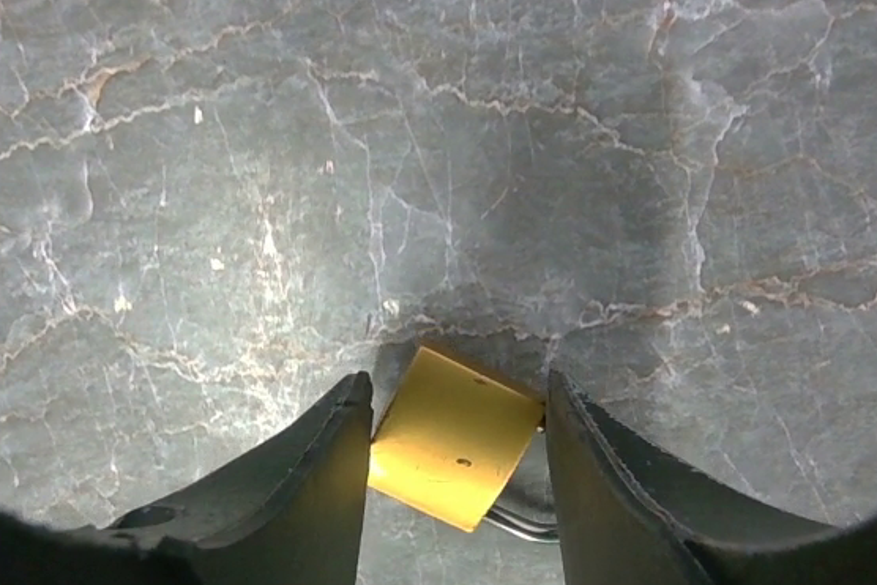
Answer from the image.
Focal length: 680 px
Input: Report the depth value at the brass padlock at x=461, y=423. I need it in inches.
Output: 5.6 in or so.
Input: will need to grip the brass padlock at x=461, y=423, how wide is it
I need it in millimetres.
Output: Approximately 29 mm.
